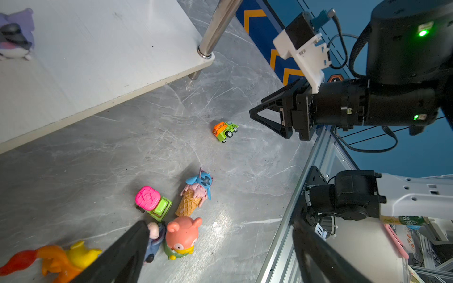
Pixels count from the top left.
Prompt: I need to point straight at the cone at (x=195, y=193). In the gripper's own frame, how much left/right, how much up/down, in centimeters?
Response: Left: 4 centimeters and down: 9 centimeters

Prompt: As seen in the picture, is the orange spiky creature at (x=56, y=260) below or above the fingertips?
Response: Below

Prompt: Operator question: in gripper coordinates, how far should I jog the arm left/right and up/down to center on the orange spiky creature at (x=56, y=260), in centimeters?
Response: Left: 15 centimeters and down: 7 centimeters

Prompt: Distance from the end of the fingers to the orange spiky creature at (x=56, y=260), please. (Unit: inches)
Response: ~7 inches

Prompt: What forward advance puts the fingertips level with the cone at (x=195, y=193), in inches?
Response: ~5 inches

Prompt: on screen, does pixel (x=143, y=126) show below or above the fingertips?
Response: Above

